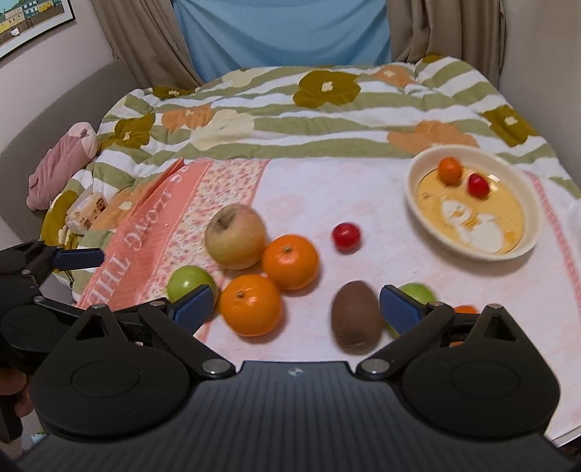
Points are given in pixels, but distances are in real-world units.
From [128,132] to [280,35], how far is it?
3.180 feet

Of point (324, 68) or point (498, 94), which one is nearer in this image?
point (498, 94)

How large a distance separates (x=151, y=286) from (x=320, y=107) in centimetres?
80.1

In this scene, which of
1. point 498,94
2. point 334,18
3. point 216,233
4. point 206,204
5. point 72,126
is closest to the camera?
point 216,233

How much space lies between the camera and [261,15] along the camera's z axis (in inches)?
45.82

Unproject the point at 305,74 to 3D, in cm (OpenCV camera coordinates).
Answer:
(4.9, -63.5, 101.3)

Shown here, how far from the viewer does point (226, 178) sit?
441mm

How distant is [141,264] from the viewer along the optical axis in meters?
0.332

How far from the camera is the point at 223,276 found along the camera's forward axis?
0.315m

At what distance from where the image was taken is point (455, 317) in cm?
7.9

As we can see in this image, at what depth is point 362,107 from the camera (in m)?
0.819

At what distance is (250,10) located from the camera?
1.140 m

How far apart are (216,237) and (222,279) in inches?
2.38

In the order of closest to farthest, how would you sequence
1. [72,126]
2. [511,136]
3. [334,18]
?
1. [511,136]
2. [72,126]
3. [334,18]

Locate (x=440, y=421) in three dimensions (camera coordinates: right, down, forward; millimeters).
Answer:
(28, 37, 35)

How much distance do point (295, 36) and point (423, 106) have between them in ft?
3.031

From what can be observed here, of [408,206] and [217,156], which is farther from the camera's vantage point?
[217,156]

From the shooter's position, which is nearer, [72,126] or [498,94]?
[498,94]

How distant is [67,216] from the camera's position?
2.054 feet

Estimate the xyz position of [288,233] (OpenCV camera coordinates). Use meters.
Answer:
(-0.008, 0.010, 0.343)

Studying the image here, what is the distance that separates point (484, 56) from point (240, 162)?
1.455m

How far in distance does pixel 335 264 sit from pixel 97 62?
68.31 inches

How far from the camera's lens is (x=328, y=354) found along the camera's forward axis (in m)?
0.237
